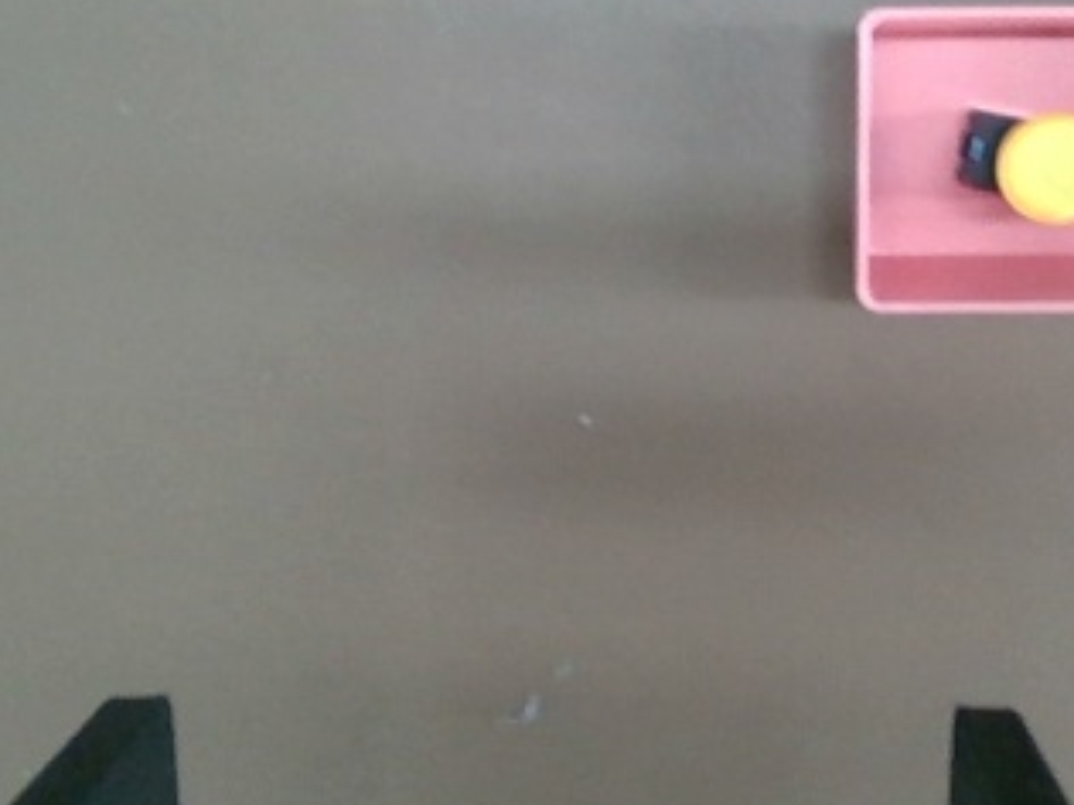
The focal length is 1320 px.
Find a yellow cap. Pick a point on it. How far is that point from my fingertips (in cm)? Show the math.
Where the fingertips would meet: pixel (576, 741), depth ≈ 16.4 cm
Yellow cap: pixel (1051, 162), depth ≈ 45.7 cm
Ahead = object depth − fingertip depth = 45.7 − 16.4 = 29.3 cm
Right of the fingertips ≈ 14.5 cm
Down from the fingertips ≈ -9.4 cm
Straight-line distance = √(ahead² + right² + down²) = √(29.3² + 14.5² + (-9.4)²) = 34.0 cm
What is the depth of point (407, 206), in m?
0.545
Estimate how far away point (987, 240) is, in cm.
54.5
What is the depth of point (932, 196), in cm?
54.2
